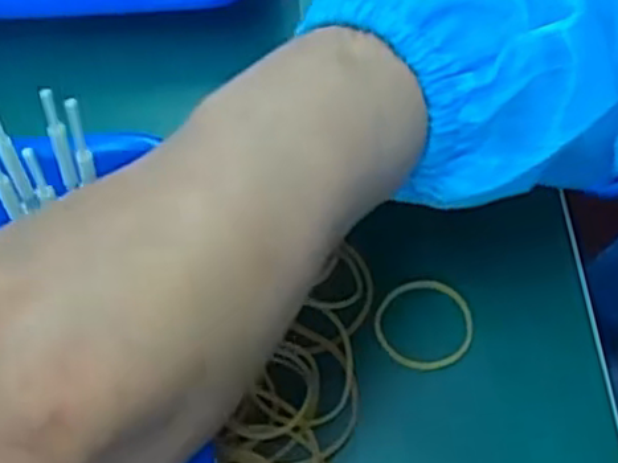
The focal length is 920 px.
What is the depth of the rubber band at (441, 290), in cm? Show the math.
Opposite edges: (372, 325), (474, 325)
Real size: about 3.4 cm
Apparent size = 474 - 372 = 102 px
Depth = focal length * real size / apparent size = 920 * 3.4 / 102 = 30.7 cm
